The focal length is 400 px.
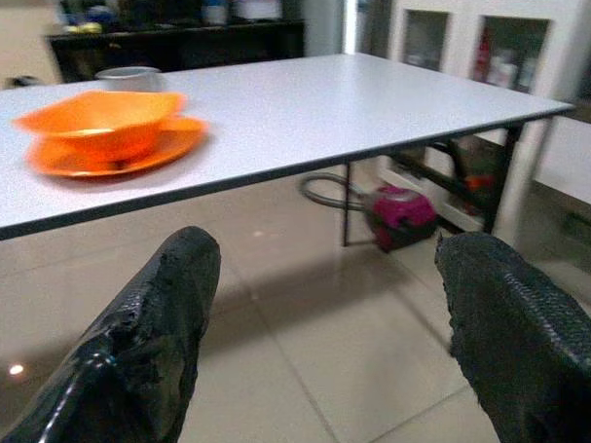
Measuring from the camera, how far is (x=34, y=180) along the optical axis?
47.1cm

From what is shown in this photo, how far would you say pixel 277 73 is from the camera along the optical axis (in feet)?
3.07

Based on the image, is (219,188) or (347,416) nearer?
(219,188)

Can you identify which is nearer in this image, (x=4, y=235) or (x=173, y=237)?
(x=173, y=237)

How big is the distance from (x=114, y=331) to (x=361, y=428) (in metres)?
0.95

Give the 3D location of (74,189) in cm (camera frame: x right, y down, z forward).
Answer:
(-24.8, -3.6, 44.7)

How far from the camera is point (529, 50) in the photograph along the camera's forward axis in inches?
42.55

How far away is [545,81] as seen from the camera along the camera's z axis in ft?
3.38

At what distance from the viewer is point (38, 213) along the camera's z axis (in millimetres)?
405

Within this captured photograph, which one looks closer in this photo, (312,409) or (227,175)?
(227,175)

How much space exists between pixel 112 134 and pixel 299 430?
2.424 ft

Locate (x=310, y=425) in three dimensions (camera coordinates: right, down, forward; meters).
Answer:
(0.033, 0.456, 0.885)

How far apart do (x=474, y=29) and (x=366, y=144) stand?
36.75 inches

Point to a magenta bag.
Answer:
(411, 203)

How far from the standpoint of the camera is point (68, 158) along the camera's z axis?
1.623 ft

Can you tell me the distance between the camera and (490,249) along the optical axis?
8.2 centimetres

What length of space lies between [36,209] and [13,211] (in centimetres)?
2.4

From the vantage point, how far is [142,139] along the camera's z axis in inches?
19.11
